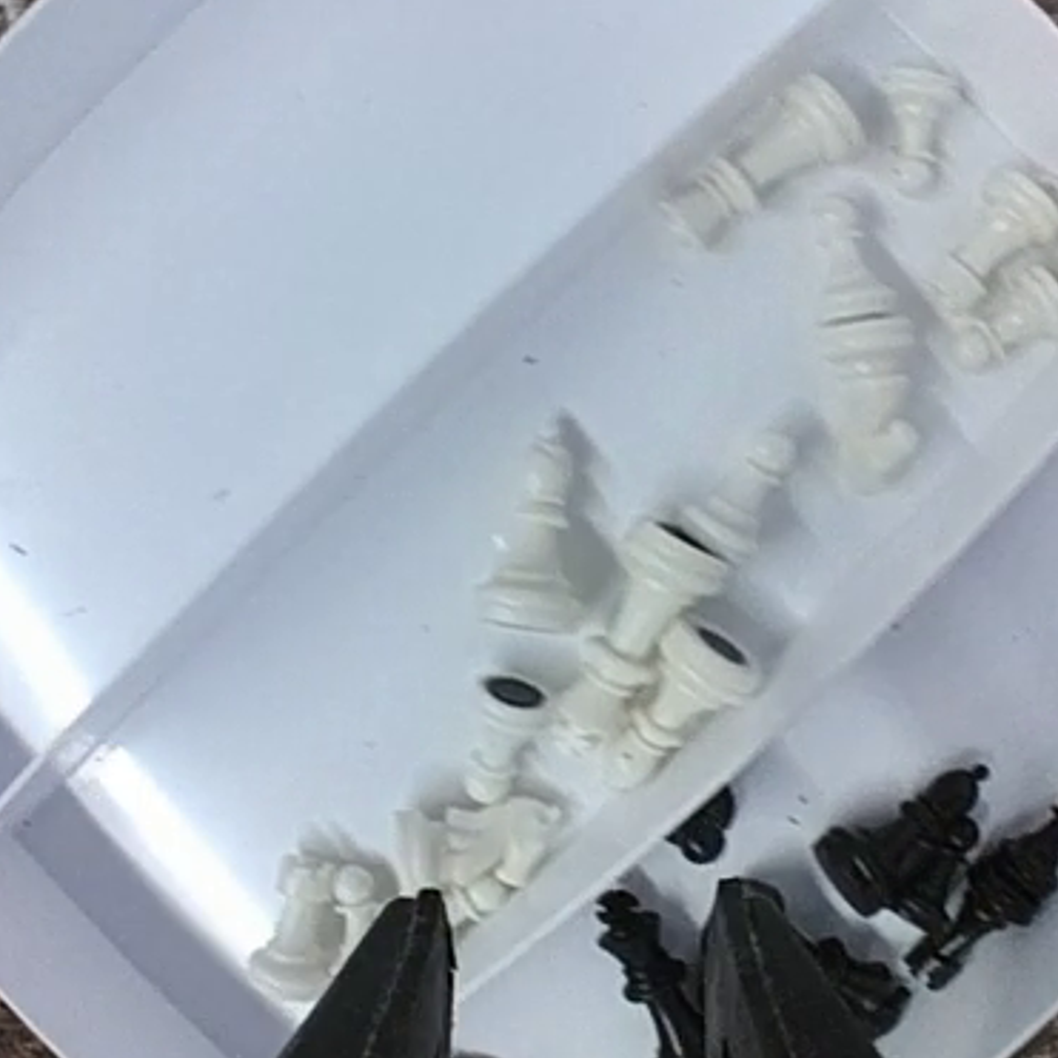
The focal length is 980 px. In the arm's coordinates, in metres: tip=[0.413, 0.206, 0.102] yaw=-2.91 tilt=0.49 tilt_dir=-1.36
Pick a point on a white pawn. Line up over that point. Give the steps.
White pawn: at (1030, 312)
Spot straight below the gripper: (575, 743)
Error right in the image ≈ 0.087 m
Error up in the image ≈ 0.079 m
Image right, in the arm's axes = (cos(yaw), sin(yaw)) = (cos(-2.91), sin(-2.91)) = (-0.973, -0.230)
Image up, in the arm's axes = (-sin(yaw), cos(yaw)) = (0.230, -0.973)
Move = error right × image right + error up × image up = 0.087 × (-0.973, -0.230) + 0.079 × (0.230, -0.973) = (-0.066, -0.097) m
New position = tip + move = (0.413, 0.206) + (-0.066, -0.097) = (0.347, 0.109) m
Length of the move = √((-0.066)² + (-0.097)²) = 0.117 m
Already lined up (within 0.02 m)? 0.117 ≥ 0.02, so no
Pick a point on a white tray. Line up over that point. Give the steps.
White tray: at (104, 483)
Spot straight below the gripper: (575, 743)
Error right in the image ≈ -0.095 m
Error up in the image ≈ 0.048 m
Image right, in the arm's axes = (cos(yaw), sin(yaw)) = (cos(-2.91), sin(-2.91)) = (-0.973, -0.230)
Image up, in the arm's axes = (-sin(yaw), cos(yaw)) = (0.230, -0.973)
Move = error right × image right + error up × image up = -0.095 × (-0.973, -0.230) + 0.048 × (0.230, -0.973) = (0.103, -0.025) m
New position = tip + move = (0.413, 0.206) + (0.103, -0.025) = (0.516, 0.181) m
Length of the move = √(0.103² + (-0.025)²) = 0.106 m
Already lined up (within 0.02 m)? 0.106 ≥ 0.02, so no
